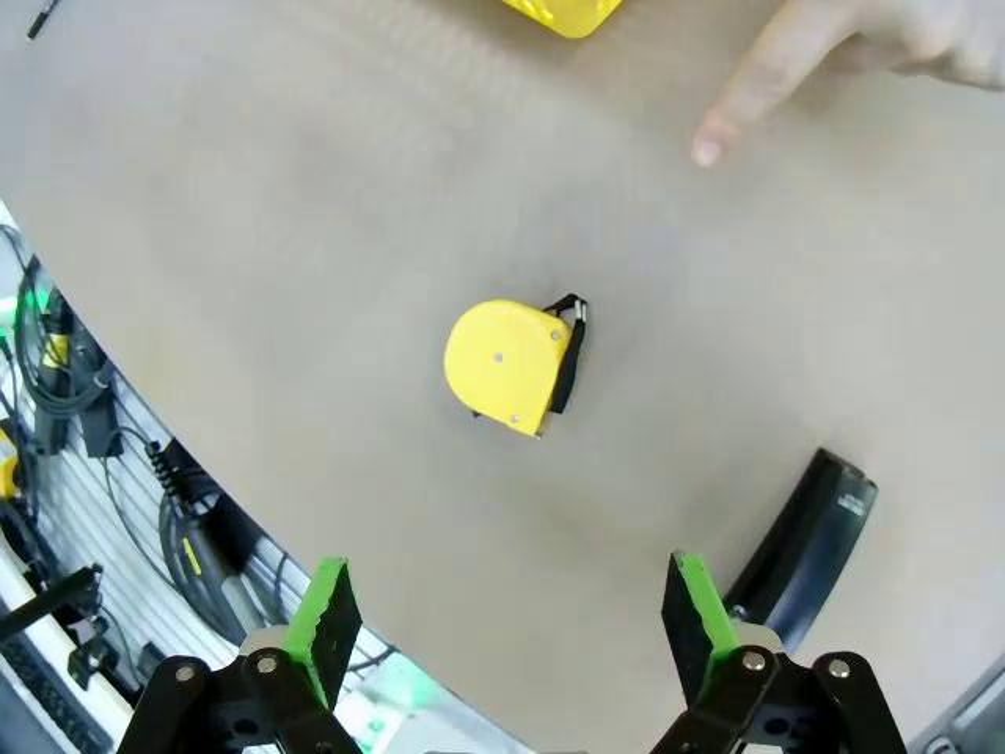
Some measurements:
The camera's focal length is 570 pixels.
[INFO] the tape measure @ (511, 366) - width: 6.4 cm.
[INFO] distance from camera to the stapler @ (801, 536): 24.8 cm.
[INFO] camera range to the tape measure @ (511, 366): 27.4 cm.
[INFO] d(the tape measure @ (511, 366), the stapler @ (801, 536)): 16.8 cm.
